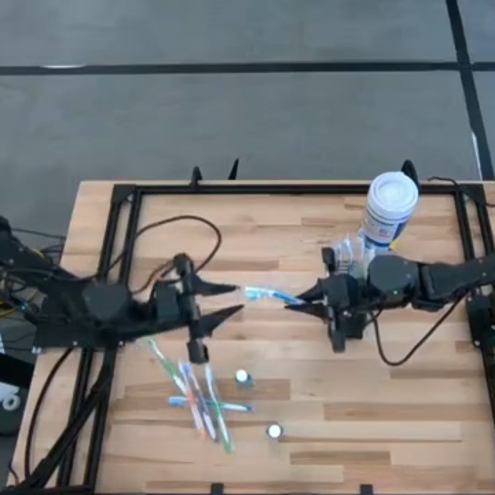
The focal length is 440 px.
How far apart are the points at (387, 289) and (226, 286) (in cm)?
25.9
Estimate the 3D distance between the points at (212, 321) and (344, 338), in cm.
21.9
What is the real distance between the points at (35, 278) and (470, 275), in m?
0.70
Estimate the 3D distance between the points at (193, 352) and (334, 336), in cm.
23.0
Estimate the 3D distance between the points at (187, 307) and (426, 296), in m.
0.40
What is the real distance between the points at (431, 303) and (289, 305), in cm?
24.1
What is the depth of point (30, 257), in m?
0.71
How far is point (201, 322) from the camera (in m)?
0.70
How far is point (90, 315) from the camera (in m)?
0.71
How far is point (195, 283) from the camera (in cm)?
70.6
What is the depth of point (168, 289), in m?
0.66
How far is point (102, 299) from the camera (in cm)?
63.9
